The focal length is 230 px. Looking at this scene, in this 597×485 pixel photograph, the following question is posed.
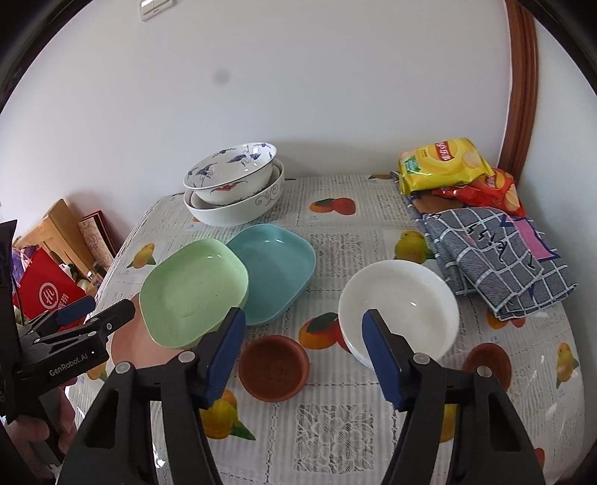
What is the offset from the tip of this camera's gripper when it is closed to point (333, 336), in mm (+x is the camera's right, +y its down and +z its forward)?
(33, 58, 123)

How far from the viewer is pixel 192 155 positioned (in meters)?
0.473

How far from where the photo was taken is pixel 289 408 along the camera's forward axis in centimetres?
20.0

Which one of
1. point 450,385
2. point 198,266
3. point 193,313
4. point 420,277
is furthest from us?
point 198,266

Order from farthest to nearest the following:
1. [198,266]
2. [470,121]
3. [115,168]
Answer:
[115,168], [470,121], [198,266]

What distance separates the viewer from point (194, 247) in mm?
297

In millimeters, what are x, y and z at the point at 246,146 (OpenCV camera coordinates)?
(-121, -229, 437)

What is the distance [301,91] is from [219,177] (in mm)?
246

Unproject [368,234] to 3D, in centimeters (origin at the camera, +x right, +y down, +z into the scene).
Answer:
(10.1, -3.2, 34.9)

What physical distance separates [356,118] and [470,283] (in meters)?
0.380

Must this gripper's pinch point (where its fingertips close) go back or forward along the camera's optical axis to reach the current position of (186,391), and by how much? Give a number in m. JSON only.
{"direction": "back", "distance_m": 0.072}

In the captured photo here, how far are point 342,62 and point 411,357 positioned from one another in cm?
48.7

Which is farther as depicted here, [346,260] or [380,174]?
[380,174]

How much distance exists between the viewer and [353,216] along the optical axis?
389mm

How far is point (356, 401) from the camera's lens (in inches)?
7.77

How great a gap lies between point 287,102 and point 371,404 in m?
0.517

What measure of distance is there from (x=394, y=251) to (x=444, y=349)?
0.182 metres

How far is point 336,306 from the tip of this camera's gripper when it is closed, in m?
0.156

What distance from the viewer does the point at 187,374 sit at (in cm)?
6.6

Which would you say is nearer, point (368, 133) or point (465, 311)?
point (465, 311)

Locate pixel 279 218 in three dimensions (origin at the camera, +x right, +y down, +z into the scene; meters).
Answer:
(-0.043, -0.065, 0.403)

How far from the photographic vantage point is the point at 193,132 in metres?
0.433

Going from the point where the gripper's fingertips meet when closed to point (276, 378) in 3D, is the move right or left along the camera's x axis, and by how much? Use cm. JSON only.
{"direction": "left", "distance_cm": 2.9}

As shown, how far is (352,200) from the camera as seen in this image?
0.418 meters

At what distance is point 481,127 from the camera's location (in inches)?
14.65

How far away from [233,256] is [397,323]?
8.14 inches

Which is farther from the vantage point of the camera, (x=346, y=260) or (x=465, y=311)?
(x=346, y=260)
